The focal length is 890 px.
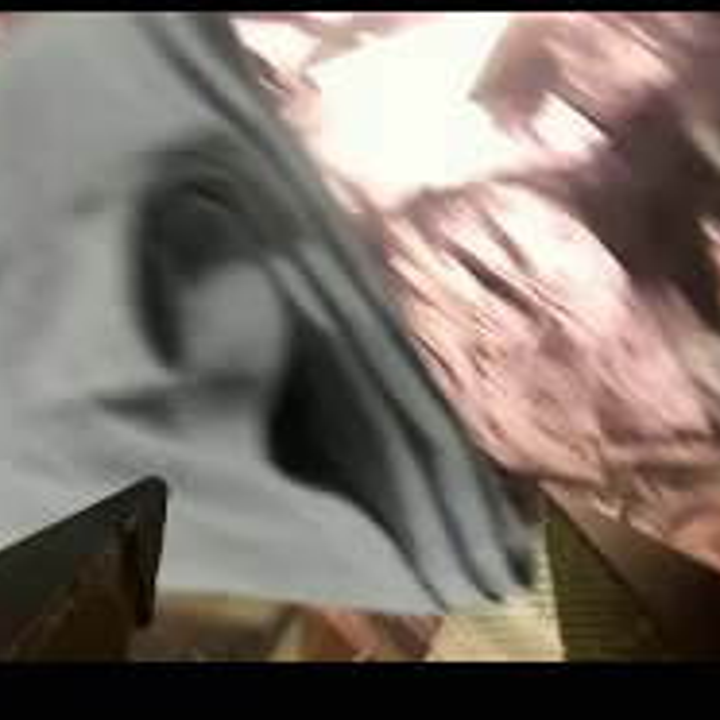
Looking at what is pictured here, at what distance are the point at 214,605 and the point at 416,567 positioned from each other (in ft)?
0.33

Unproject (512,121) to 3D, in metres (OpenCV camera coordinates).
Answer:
(0.029, -0.045, 0.172)

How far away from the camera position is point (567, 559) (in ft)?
0.58

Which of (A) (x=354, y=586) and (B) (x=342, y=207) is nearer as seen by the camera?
(B) (x=342, y=207)

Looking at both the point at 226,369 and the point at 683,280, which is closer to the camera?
the point at 683,280

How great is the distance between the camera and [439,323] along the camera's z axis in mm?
207

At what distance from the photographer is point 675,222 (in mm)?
170

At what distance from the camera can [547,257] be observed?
185mm

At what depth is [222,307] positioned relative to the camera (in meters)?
0.23

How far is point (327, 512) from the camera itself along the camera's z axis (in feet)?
0.86

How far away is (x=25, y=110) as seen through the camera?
221 mm

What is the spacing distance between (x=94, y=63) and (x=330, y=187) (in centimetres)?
6.2

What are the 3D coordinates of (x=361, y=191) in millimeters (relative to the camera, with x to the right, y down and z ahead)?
(0, -37, 195)

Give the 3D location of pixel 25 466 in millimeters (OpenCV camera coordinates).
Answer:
(-121, 39, 317)

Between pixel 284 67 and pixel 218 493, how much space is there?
142 mm

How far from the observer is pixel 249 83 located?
19.1 cm

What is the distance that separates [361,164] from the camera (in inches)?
7.52

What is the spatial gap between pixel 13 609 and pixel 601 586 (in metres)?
0.10

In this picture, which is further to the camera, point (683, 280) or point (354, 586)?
point (354, 586)

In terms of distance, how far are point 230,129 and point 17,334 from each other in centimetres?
11.6

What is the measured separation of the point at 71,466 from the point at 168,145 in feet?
0.47
